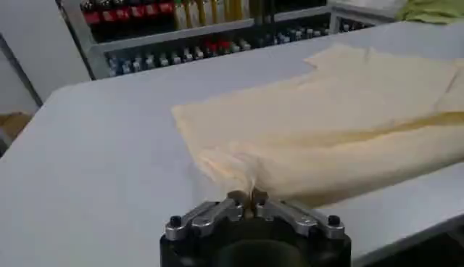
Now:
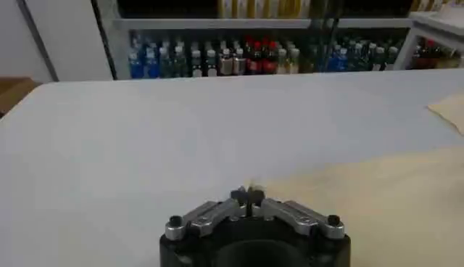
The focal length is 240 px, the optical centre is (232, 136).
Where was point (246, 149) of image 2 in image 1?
[187, 95]
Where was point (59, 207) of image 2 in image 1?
[90, 131]
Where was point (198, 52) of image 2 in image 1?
[166, 61]
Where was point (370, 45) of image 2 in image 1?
[308, 30]
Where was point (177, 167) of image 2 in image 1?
[149, 108]
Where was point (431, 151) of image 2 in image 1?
[294, 78]
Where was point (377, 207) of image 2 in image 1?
[253, 104]
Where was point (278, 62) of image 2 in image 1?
hidden
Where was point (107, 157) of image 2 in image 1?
[109, 111]
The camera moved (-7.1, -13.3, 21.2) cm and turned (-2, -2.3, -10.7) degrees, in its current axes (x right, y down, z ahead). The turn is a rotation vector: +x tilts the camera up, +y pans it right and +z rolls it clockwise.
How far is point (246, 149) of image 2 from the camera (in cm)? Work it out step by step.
Match in image 1: (187, 95)
Lens distortion: small
Corrected for the turn = (187, 95) rotated by (2, 2.3, 10.7) degrees = (206, 80)
Shift in y = 80 - 149 = -69 px
Pixels from centre = 80 - 136 = -56 px
Depth = (focal length * move down - pixels from centre * move ahead) / shift = (240 * (-13.3) - (-56) * 21.2) / (-69) = (-3192 - (-1187.2)) / (-69) = -2004.8 / (-69) = 29.1 cm
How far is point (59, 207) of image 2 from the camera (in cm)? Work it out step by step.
Match in image 1: (90, 131)
Lens distortion: small
Corrected for the turn = (90, 131) rotated by (2, 2.3, 10.7) degrees = (106, 98)
Shift in y = 98 - 207 = -109 px
Pixels from centre = 98 - 136 = -38 px
Depth = (focal length * move down - pixels from centre * move ahead) / shift = (240 * (-13.3) - (-38) * 21.2) / (-109) = (-3192 - (-805.6)) / (-109) = -2386.4 / (-109) = 21.9 cm
